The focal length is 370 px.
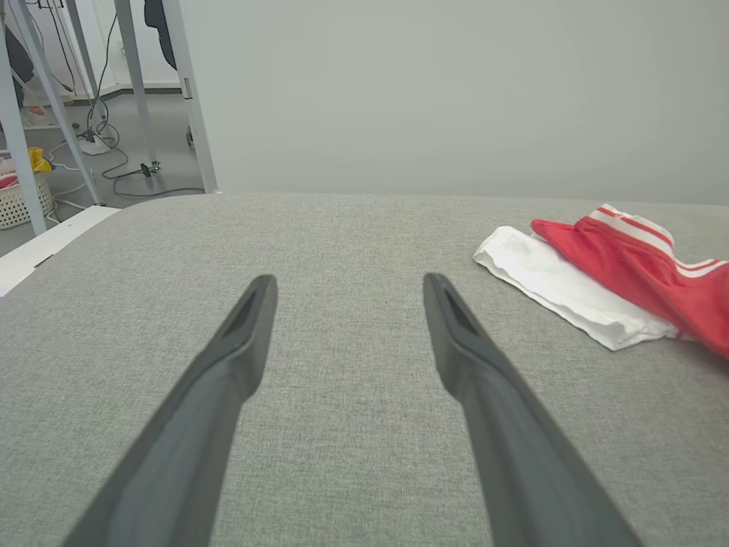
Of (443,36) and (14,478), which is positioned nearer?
(14,478)

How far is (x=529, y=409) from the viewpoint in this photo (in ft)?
0.222

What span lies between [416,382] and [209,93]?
2.036 ft

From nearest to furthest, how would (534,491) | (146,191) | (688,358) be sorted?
(534,491)
(688,358)
(146,191)

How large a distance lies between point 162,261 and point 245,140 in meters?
0.412

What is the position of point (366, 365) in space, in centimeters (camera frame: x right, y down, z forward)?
(0.1, 5.8, 23.7)

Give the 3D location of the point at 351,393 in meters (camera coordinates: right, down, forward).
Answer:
(-0.008, 0.071, 0.221)

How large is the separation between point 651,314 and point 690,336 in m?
0.025

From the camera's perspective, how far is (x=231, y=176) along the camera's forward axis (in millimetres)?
709

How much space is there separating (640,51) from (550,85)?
4.85 inches

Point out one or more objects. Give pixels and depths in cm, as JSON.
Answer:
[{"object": "garment", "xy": [669, 288], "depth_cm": 25.1}, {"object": "basket", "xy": [0, 194], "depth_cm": 100.3}]

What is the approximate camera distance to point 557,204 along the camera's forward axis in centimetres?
44.0

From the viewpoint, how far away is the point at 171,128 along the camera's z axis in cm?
197.3

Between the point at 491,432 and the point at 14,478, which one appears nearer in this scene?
the point at 491,432

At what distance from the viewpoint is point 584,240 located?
0.302m

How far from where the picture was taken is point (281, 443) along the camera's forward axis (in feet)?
0.646

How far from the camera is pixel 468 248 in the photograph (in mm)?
342

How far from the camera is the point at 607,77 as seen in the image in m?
0.557
